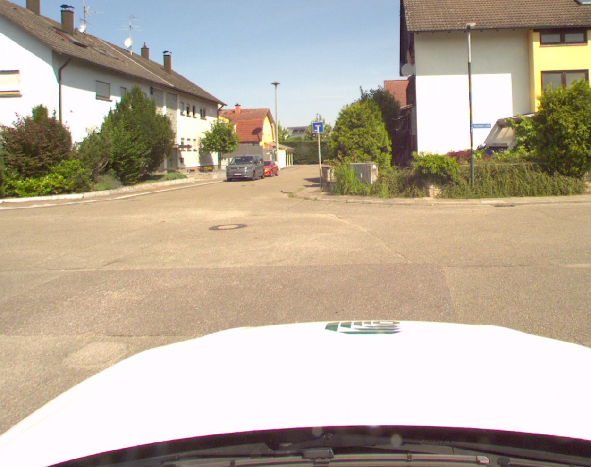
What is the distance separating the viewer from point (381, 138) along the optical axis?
20.9 meters

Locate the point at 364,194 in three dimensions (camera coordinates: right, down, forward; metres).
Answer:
(2.44, -1.33, 15.58)

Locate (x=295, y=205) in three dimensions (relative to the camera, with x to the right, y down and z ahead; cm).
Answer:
(9, -84, 1359)

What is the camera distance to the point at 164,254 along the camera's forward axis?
745 cm

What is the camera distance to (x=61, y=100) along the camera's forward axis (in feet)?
75.0

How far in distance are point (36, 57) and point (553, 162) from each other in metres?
22.6

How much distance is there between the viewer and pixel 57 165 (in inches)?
796

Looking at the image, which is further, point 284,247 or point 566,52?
point 566,52

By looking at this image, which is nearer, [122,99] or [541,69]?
[541,69]

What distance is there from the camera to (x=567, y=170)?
12.8 m

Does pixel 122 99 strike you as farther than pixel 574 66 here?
Yes

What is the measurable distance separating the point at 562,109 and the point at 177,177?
22547mm

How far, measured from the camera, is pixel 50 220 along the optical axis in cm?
1273

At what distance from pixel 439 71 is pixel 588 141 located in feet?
29.1

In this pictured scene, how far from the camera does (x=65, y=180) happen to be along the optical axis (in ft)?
66.1

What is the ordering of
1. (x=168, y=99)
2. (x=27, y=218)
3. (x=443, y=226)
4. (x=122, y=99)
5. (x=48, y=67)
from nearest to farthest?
(x=443, y=226) → (x=27, y=218) → (x=48, y=67) → (x=122, y=99) → (x=168, y=99)

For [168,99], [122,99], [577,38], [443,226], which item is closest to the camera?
[443,226]

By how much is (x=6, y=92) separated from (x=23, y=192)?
260 inches

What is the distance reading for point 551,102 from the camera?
12.8 meters

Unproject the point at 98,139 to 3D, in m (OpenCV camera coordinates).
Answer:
(-8.63, -4.25, 21.39)

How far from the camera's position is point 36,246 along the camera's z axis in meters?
8.80

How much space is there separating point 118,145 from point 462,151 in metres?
16.6

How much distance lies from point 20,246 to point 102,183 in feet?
44.6
